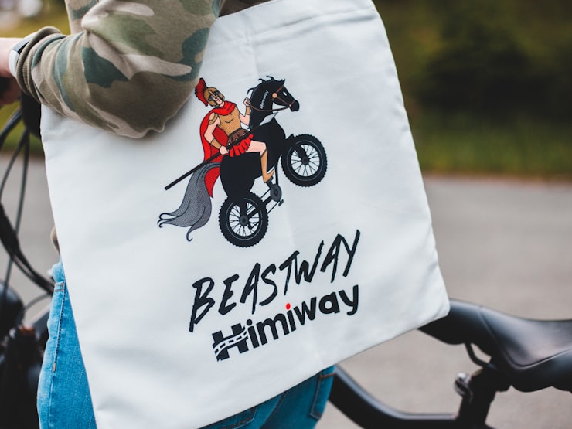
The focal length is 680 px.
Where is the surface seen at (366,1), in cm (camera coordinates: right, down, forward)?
(13, -34, 109)

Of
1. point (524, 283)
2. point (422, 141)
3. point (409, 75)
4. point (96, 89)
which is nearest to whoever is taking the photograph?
point (96, 89)

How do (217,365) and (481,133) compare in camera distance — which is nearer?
(217,365)

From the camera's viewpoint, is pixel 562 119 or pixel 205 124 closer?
pixel 205 124

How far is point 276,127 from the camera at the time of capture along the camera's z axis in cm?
101

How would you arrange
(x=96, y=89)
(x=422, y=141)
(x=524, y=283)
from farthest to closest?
(x=422, y=141) > (x=524, y=283) > (x=96, y=89)

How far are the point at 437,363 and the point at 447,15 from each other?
5.70 meters

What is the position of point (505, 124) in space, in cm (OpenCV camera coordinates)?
(252, -104, 791)

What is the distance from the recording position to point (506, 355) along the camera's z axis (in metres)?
1.33

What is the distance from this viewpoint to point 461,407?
144 cm

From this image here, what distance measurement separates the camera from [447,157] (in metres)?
6.65

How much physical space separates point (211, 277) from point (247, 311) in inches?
3.1

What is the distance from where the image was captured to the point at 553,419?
2938mm

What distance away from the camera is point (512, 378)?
4.33ft

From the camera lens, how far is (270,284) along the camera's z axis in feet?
3.37

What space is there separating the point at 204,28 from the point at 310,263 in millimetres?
391

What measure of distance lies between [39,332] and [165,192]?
0.63 metres

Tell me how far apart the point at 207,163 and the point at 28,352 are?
694 mm

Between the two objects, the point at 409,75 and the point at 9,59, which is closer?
the point at 9,59

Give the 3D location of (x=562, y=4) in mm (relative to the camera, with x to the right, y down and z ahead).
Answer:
(5047, -3845, 12536)

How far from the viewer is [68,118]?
97 centimetres

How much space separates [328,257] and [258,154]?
0.66 ft

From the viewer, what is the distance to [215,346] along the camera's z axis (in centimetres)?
100
